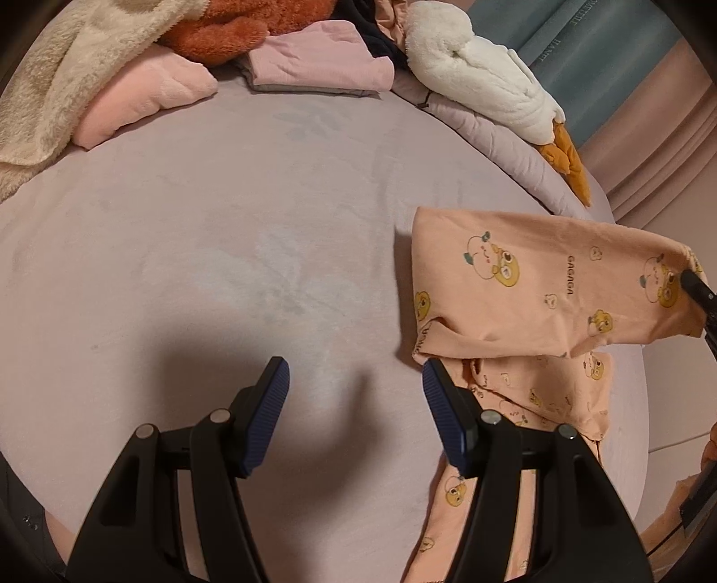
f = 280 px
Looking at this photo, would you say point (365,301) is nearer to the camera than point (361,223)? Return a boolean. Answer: True
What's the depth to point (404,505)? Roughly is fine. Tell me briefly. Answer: Maybe 14 cm.
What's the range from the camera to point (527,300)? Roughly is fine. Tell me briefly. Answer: Approximately 18 cm.
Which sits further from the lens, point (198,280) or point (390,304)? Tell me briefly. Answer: Point (390,304) is deeper.
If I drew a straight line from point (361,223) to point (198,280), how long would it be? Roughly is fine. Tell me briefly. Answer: approx 14 cm
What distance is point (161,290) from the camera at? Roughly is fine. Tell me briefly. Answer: Point (161,290) sits about 14 cm away.
